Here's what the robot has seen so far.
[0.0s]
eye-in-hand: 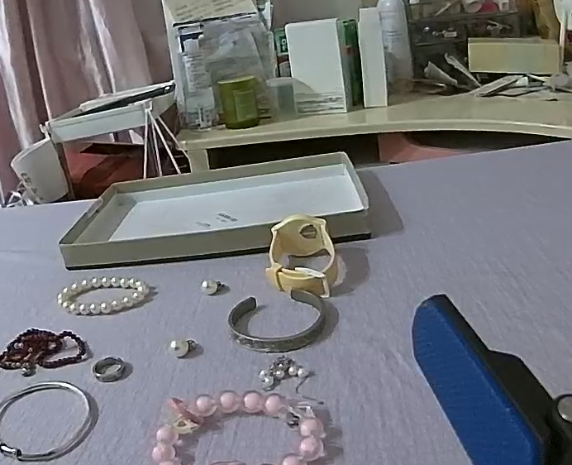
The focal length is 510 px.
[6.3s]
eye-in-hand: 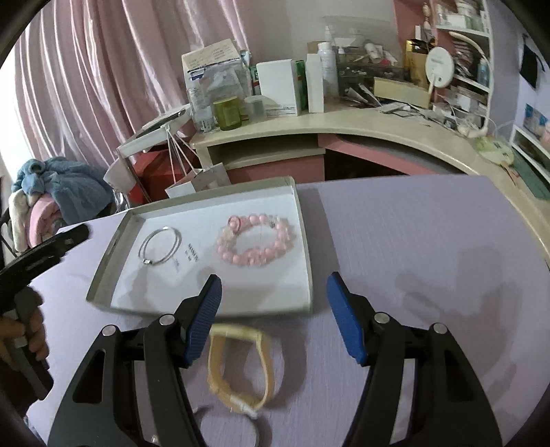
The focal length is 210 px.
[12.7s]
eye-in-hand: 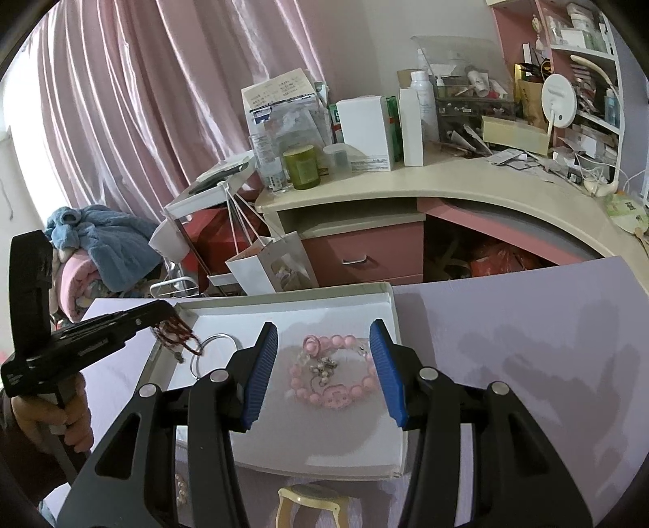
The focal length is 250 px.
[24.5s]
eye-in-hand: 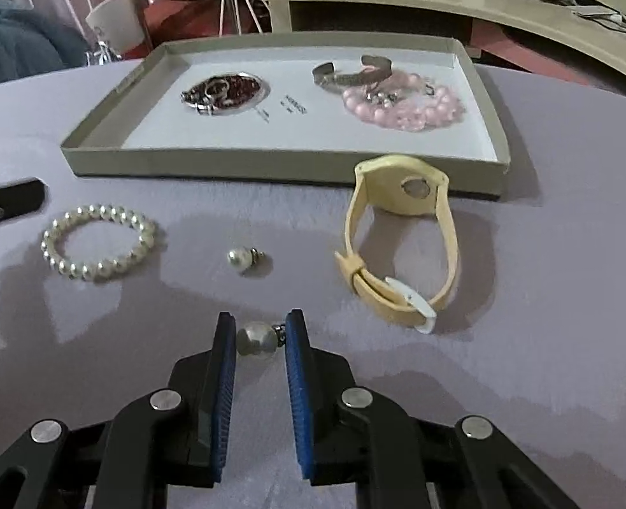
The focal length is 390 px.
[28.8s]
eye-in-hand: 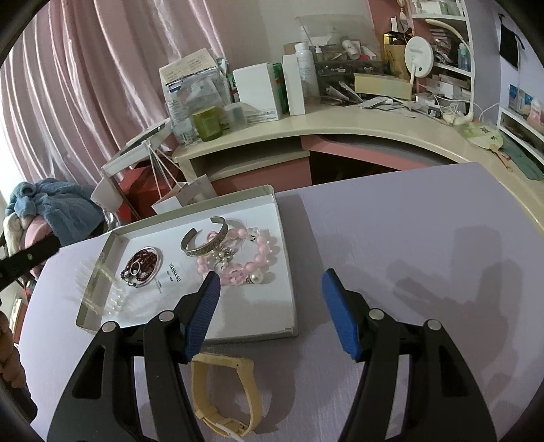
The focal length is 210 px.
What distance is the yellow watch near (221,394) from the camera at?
About 128 mm.

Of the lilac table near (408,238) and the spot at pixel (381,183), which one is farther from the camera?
The spot at pixel (381,183), I'd say.

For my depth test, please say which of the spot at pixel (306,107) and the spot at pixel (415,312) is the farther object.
The spot at pixel (306,107) is further away.

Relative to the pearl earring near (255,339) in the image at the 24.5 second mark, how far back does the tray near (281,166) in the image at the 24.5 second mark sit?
The tray near (281,166) in the image at the 24.5 second mark is farther by 95 mm.

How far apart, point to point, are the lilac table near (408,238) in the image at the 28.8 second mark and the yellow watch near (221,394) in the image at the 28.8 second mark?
About 242 mm apart.

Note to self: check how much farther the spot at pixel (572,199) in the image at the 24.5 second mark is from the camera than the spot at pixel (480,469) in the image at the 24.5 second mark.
Approximately 152 mm.

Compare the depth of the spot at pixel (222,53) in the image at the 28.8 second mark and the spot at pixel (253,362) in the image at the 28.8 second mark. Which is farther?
Probably the spot at pixel (222,53) in the image at the 28.8 second mark.

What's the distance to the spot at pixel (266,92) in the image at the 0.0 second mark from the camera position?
Depth: 990 mm.

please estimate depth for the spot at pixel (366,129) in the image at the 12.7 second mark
That's 520 mm.

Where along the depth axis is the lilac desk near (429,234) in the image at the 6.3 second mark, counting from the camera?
The camera is 214 mm from the lilac desk near (429,234) in the image at the 6.3 second mark.

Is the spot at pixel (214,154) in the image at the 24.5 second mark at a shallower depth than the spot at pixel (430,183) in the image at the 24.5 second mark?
no

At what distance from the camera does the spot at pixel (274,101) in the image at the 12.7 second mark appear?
Roughly 573 mm.

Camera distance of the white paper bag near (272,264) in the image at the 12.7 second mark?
The white paper bag near (272,264) in the image at the 12.7 second mark sits about 587 mm away.

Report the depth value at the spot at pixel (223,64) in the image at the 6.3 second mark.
Estimated at 517 mm.

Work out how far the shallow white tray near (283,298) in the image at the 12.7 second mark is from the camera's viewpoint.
288 mm or so.

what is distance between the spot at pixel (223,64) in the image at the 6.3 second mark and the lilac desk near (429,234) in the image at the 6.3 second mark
My estimate is 694 mm.

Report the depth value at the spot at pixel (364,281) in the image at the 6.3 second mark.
About 195 mm.

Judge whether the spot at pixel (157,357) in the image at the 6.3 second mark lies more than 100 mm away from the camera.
no

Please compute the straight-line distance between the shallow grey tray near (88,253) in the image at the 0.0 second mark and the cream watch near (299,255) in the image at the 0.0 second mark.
I get 198 mm.

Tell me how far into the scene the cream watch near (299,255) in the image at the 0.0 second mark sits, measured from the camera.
Somewhere near 440 mm.

